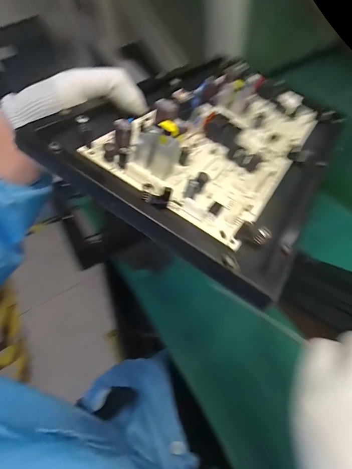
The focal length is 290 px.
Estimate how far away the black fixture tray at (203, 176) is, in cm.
26.5
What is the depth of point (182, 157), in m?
0.259
